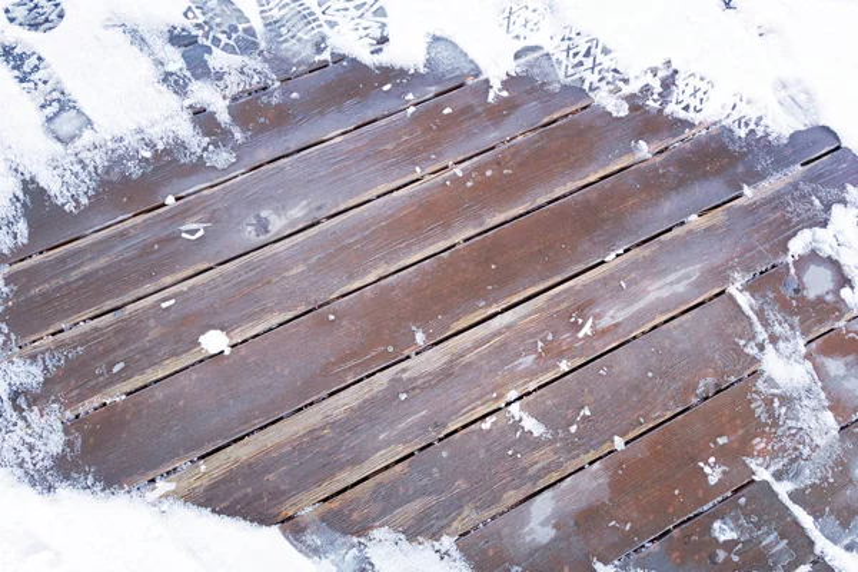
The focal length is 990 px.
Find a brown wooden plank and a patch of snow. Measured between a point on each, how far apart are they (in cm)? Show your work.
Brown wooden plank: at (413, 302), depth ≈ 165.6 cm
Patch of snow: at (790, 398), depth ≈ 167.3 cm
Difference across the image ≈ 65.7 cm
Depth difference = 167.3 - 165.6 = 1.7 cm
Total distance = √(difference across the image² + depth difference²) = √(65.7² + 1.7²) = 65.7 cm
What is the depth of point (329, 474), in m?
1.587
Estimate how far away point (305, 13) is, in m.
1.755
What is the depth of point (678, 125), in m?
1.766
